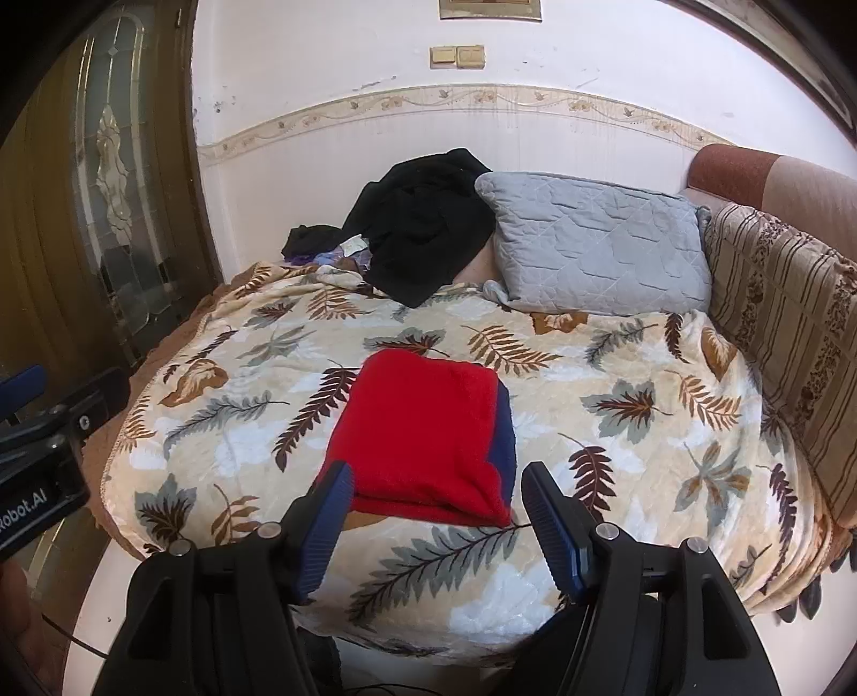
Q1. What's the actual width across the red garment located at (422, 434)?
A1. 197 mm

Q2. Any idea how far the plush blanket located at (615, 386) is from the red garment located at (422, 434)?
A2. 337 mm

Q3. whats closer to the camera the plush blanket located at (615, 386) or the red garment located at (422, 434)
A3. the red garment

